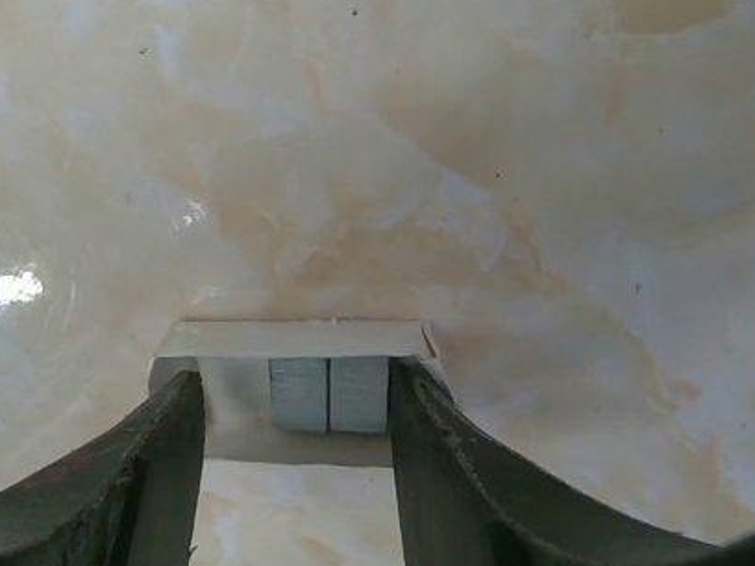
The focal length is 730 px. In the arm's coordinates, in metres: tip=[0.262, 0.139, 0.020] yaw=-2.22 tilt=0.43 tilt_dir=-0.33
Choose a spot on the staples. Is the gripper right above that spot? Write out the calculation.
Staples: at (330, 394)
Going straight down, the gripper lands at: (298, 387)
Error right in the picture: about 0.007 m
Error up in the picture: about -0.001 m
Picture right, in the arm's axes = (cos(yaw), sin(yaw)) = (cos(-2.22), sin(-2.22)) = (-0.605, -0.797)
Picture up, in the arm's axes = (-sin(yaw), cos(yaw)) = (0.797, -0.605)
Move = error right * picture right + error up * picture up = 0.007 * (-0.605, -0.797) + (-0.001) * (0.797, -0.605) = (-0.005, -0.005) m
Goal = tip + move = (0.262, 0.139) + (-0.005, -0.005) = (0.257, 0.134) m
Distance to move = sqrt((-0.005)^2 + (-0.005)^2) = 0.007 m
Lined up (within 0.02 m)? 0.007 < 0.02, so yes
